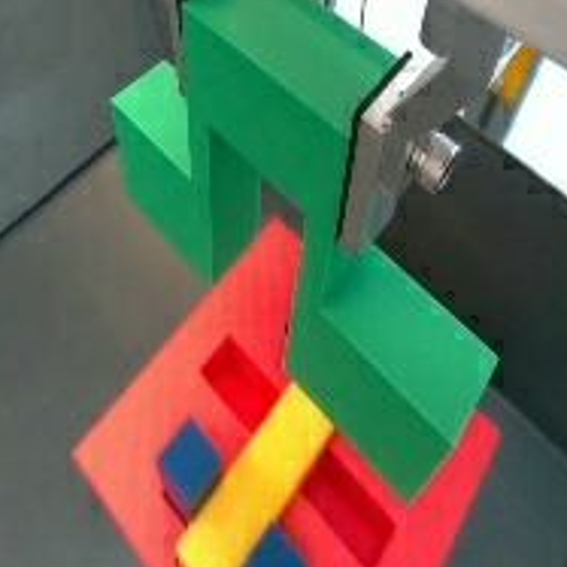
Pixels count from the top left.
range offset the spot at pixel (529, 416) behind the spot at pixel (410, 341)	0.287 m
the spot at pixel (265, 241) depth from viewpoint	0.432 m
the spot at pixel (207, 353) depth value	0.383 m
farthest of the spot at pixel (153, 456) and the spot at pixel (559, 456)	the spot at pixel (559, 456)
